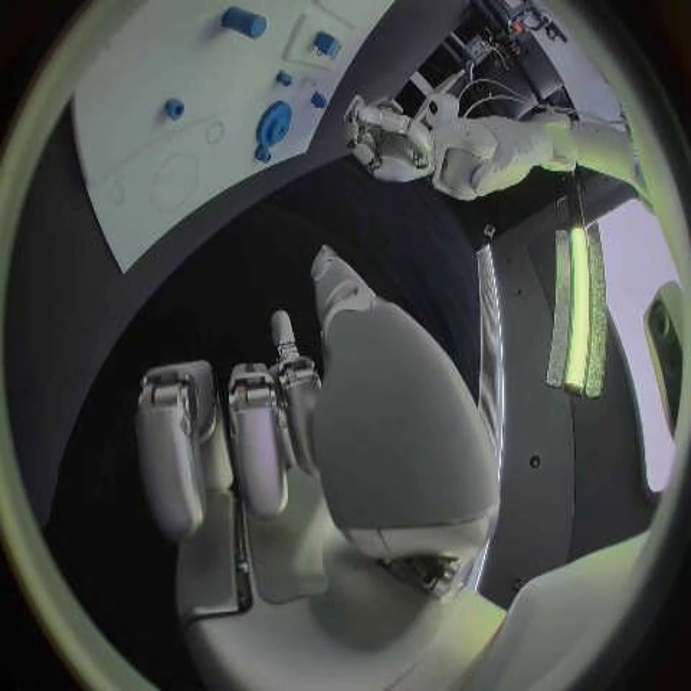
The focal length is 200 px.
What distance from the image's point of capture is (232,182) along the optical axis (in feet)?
0.777

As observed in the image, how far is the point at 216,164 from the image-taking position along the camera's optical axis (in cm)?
18.2

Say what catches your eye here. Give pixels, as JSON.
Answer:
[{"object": "board", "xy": [143, 130]}]

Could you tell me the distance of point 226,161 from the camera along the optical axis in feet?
0.637

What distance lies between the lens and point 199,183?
0.177 m

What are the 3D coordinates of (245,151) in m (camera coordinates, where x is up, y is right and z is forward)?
(0.228, -0.139, 0.211)

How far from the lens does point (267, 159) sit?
0.788 feet

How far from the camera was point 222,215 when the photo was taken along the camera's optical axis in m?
0.293

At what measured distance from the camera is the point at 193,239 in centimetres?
25.6

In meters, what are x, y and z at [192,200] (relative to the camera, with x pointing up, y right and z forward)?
(0.155, -0.197, 0.187)

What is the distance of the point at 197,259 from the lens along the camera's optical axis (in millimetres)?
281

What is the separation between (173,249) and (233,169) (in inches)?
5.34
